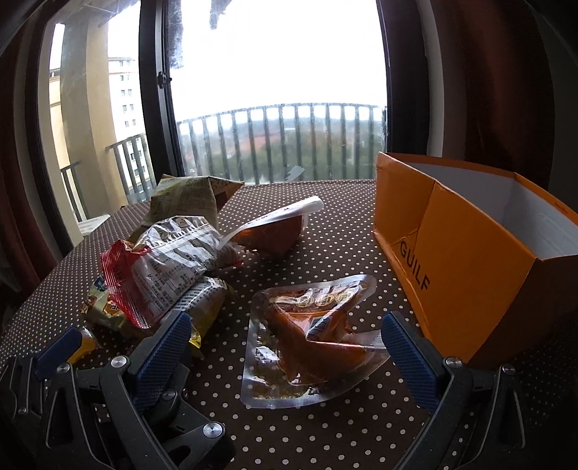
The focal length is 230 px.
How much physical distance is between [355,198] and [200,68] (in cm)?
60.6

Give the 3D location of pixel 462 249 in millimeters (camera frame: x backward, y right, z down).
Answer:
(-113, 107, 7)

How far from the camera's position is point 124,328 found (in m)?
0.15

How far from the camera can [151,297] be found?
144 mm

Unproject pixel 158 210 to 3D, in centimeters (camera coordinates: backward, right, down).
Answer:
(-27.5, -17.4, -3.6)

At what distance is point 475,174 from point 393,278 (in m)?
0.22

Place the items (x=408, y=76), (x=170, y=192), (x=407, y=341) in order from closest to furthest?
1. (x=407, y=341)
2. (x=170, y=192)
3. (x=408, y=76)

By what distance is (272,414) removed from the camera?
12.0 centimetres

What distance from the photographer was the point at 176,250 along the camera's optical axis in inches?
7.30

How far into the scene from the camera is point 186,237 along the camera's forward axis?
20.5cm

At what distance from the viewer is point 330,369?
13.1 centimetres

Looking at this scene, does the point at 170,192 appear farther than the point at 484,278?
Yes

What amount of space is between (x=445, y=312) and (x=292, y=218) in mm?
186

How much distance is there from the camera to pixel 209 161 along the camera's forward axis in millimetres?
708

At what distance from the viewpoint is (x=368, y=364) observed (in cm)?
12.9

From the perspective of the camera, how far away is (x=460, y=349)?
0.10 metres

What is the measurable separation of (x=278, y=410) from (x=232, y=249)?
0.546 feet

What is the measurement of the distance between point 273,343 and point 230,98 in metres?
0.69

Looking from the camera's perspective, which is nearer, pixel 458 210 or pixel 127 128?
pixel 458 210

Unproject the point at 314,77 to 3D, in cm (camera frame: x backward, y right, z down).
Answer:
(-57.6, 7.7, -47.5)

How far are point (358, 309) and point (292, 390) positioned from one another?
0.10 metres

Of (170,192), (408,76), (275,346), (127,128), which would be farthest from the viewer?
(127,128)

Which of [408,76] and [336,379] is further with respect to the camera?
[408,76]
